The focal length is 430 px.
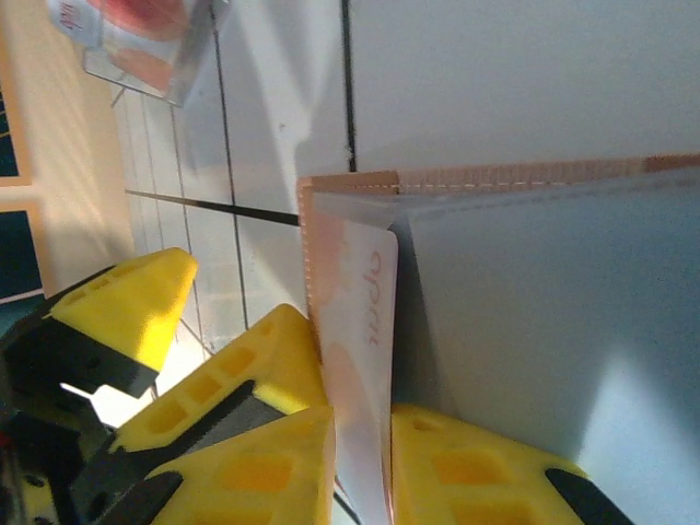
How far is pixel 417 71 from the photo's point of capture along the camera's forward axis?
0.089m

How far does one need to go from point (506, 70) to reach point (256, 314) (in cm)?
15.4

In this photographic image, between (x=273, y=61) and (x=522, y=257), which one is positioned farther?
(x=273, y=61)

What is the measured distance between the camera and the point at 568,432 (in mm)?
65

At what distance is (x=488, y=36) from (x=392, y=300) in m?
0.049

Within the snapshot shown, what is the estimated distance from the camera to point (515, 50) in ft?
0.229

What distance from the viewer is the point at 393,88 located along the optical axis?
9.6cm

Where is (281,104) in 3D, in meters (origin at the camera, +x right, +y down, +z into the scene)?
(-0.022, -0.054, 0.142)

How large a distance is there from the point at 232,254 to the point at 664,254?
0.615 feet

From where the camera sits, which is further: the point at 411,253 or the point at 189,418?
the point at 189,418

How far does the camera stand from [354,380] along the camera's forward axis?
0.103 meters

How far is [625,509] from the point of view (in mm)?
58

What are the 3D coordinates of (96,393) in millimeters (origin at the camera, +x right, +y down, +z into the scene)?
(-127, 63, 215)

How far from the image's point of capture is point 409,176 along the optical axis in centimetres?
9.6

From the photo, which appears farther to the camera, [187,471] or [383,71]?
[383,71]

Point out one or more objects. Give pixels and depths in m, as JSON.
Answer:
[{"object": "white-and-pink card", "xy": [356, 329], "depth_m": 0.099}]

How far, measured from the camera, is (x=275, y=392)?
114 mm
